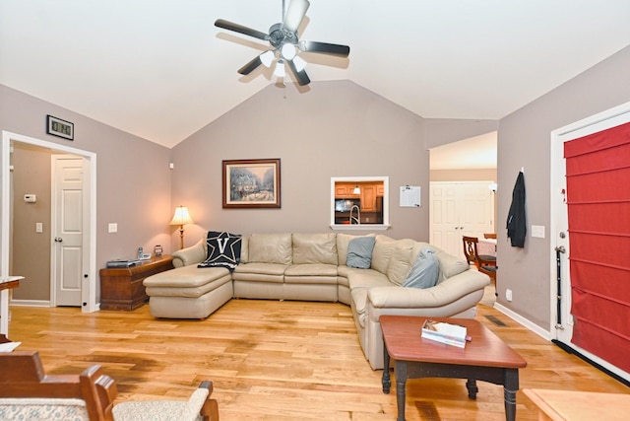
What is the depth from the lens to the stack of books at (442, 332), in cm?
164.1
